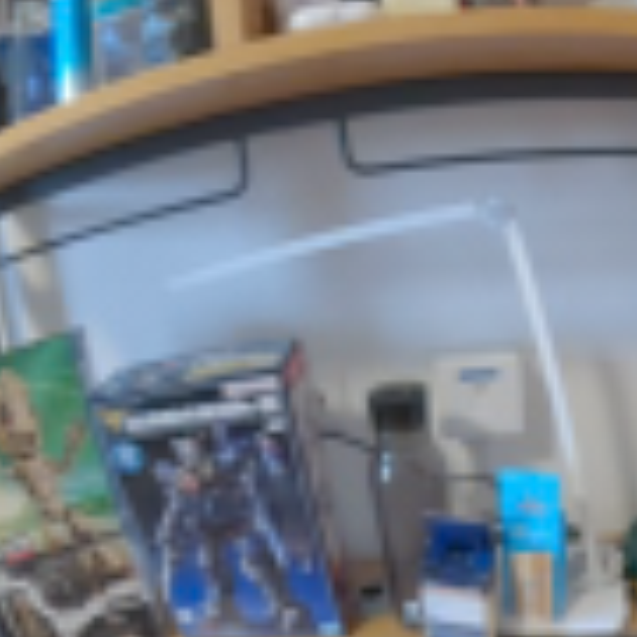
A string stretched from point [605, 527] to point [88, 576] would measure 0.625 m.
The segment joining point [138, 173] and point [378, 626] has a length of 0.572 m.
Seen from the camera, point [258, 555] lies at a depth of 0.563 m.
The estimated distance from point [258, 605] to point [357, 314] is 0.328 m.
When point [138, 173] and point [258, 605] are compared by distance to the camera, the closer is point [258, 605].
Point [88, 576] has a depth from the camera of 0.602 m.
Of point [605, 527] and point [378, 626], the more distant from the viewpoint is point [605, 527].
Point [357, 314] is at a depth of 0.686 m.
